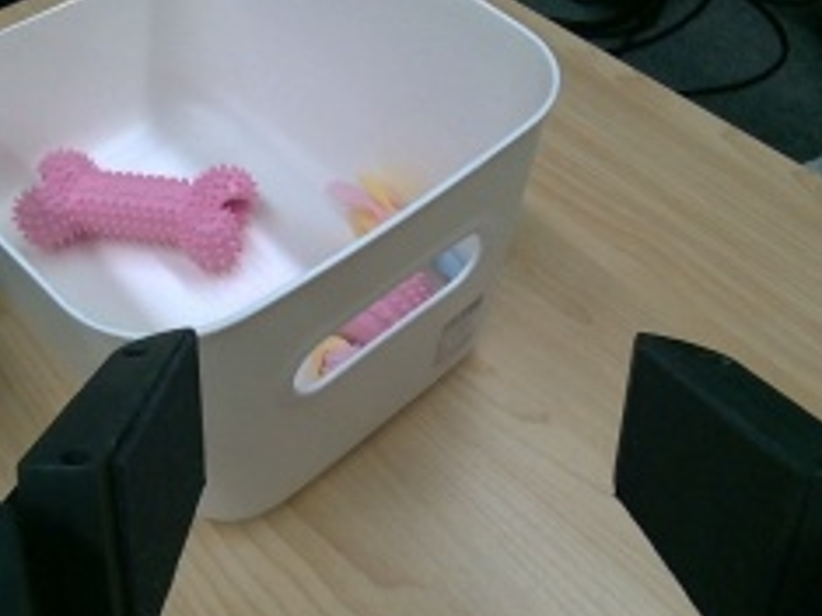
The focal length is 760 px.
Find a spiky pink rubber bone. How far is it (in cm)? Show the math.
Pixel: (85, 204)
Opposite edges: (25, 189), (246, 222)
Apparent size = √((246 − 25)² + (222 − 189)²) = 223 px
Real size ≈ 11.4 cm
Depth = focal length × real size / apparent size = 760 × 11.4 / 223 = 38.9 cm
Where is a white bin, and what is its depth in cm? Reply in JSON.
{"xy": [302, 61], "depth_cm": 37.0}
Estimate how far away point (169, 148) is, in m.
0.438
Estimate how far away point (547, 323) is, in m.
0.372
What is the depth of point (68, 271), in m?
0.381
